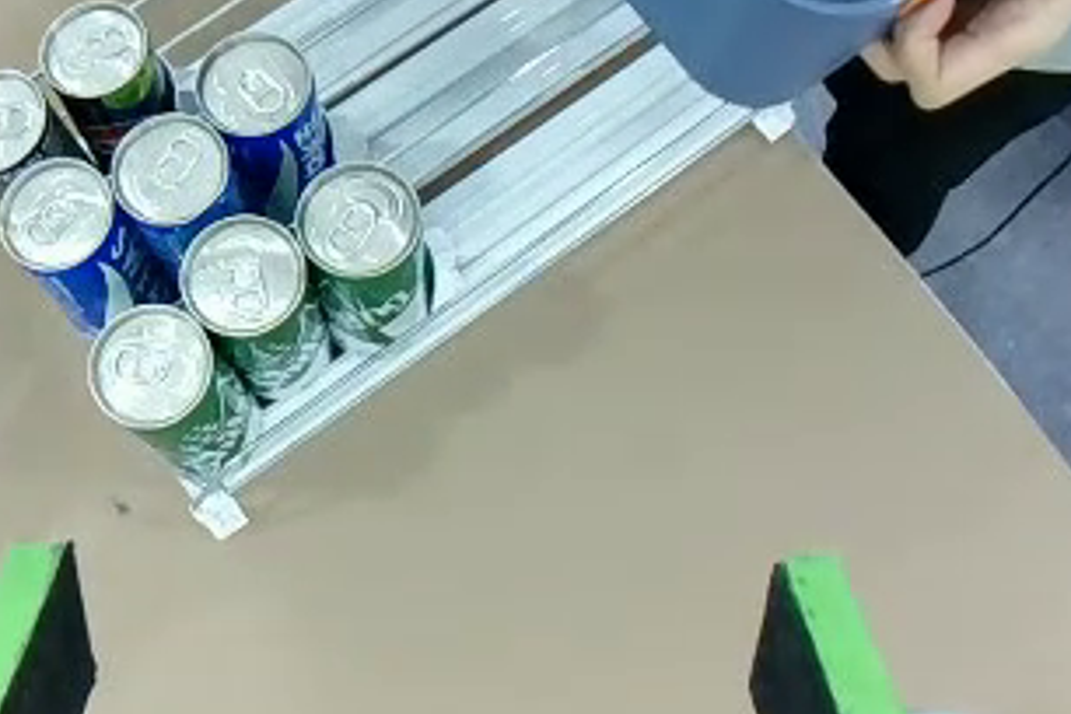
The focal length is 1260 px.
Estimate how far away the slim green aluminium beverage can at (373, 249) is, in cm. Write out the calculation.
True size ≈ 4.4 cm
Edges: (318, 268), (421, 234)
Size in the image = sqrt((421 - 318)^2 + (268 - 234)^2) = 108 px
Depth = focal length * true size / size in the image = 1260 * 4.4 / 108 = 51.3 cm
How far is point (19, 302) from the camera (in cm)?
66.3
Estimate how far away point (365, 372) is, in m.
0.63
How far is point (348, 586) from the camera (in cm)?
60.3
